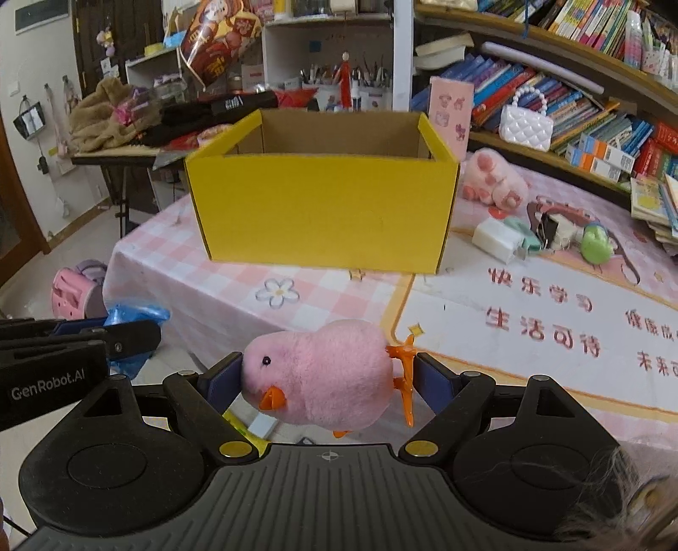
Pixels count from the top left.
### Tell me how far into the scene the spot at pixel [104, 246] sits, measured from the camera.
From the viewpoint of this photo, the spot at pixel [104, 246] is 170.2 centimetres away.

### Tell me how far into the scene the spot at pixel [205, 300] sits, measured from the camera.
From the viewpoint of this photo, the spot at pixel [205, 300] is 30.1 centimetres away.

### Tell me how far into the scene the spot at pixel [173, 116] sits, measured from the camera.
From the viewpoint of this photo, the spot at pixel [173, 116] is 66.5 centimetres away.

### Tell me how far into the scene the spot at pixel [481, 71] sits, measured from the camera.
From the viewpoint of this photo, the spot at pixel [481, 71] is 56.0 centimetres away.

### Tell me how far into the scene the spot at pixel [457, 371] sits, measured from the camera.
From the viewpoint of this photo, the spot at pixel [457, 371] is 22.6 centimetres away.

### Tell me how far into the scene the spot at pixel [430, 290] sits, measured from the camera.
From the viewpoint of this photo, the spot at pixel [430, 290] is 29.4 centimetres away.

